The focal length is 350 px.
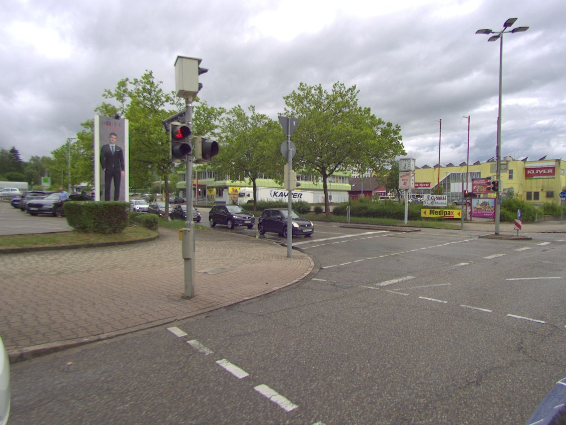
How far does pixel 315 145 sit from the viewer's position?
30.4 meters

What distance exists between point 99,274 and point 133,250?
3829 millimetres

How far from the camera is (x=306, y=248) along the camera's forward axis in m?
14.8

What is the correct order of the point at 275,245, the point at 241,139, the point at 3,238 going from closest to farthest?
1. the point at 3,238
2. the point at 275,245
3. the point at 241,139

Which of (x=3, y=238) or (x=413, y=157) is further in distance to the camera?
(x=413, y=157)

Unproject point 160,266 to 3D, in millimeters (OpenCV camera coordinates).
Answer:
(-2945, 1260, 8501)

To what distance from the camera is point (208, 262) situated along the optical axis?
9.66 m

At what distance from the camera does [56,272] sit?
23.7 feet

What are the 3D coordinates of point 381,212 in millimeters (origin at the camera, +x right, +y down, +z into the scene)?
(9480, -12, 33633)

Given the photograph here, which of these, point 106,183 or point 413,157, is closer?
point 106,183

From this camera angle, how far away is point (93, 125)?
1742cm

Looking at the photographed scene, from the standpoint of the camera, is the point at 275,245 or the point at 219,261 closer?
the point at 219,261

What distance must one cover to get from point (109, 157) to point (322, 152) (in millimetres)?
16924

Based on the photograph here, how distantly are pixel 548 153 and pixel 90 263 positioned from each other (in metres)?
96.9

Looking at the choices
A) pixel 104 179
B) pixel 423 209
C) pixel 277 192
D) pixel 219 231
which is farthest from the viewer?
pixel 277 192

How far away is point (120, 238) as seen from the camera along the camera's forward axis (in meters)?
12.5

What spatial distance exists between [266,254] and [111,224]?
5685 millimetres

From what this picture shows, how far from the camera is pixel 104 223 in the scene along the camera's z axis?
12.4 meters

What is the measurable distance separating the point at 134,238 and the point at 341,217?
22709 mm

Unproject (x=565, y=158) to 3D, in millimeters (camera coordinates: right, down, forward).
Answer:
(63291, -11648, 77746)

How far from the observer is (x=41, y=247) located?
31.5 ft

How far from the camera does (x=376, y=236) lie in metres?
18.2

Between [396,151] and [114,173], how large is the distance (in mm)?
21822
